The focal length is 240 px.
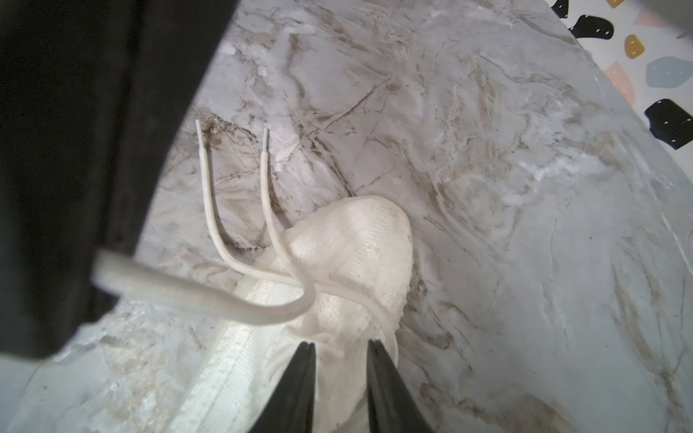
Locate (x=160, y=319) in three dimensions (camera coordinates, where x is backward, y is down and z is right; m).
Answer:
(-0.143, 0.058, -0.107)

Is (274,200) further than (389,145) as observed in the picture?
No

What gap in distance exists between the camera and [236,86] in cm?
20.2

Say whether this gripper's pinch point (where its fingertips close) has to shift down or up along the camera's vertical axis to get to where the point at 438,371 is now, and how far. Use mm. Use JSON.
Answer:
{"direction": "down", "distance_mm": 48}

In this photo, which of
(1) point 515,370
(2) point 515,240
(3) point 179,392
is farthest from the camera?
(2) point 515,240

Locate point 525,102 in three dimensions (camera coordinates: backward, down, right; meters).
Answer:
(-0.262, -0.113, 0.199)

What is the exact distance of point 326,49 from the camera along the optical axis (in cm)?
23.2

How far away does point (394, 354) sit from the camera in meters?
0.149

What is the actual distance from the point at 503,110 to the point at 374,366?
0.907ft

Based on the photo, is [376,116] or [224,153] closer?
[224,153]

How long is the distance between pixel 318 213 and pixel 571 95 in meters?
0.330

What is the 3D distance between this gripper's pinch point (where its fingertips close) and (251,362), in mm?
61

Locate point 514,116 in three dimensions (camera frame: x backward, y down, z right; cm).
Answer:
(-25.3, -9.6, 18.1)

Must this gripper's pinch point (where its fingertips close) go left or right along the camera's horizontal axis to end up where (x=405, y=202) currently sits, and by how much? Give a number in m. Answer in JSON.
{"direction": "right", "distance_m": 0.052}

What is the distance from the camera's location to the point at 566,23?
1.115 feet

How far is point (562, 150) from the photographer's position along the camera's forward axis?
9.85 inches

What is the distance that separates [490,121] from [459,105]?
0.114 feet

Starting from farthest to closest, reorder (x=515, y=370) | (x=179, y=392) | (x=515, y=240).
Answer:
(x=515, y=240), (x=515, y=370), (x=179, y=392)

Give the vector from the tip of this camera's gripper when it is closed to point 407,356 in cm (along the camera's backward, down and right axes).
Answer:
(-6.7, 3.8, 4.4)

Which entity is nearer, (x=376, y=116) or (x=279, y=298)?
(x=279, y=298)

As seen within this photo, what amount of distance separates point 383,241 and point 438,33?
248 mm

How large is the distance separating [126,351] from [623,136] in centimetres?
48.9

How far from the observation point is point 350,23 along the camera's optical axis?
0.248m

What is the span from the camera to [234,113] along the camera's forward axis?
0.194 meters

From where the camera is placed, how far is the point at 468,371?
0.167 m

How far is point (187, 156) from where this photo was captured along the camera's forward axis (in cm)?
17.6

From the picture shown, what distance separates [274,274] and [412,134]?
0.163 metres
